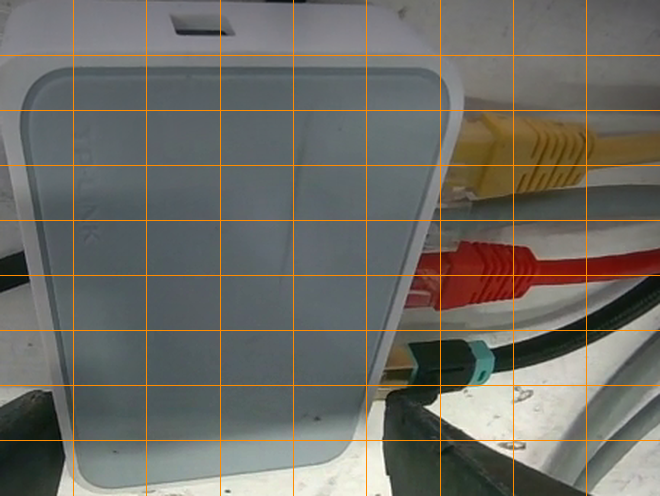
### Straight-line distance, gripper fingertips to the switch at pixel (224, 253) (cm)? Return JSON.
{"value_cm": 5.3}

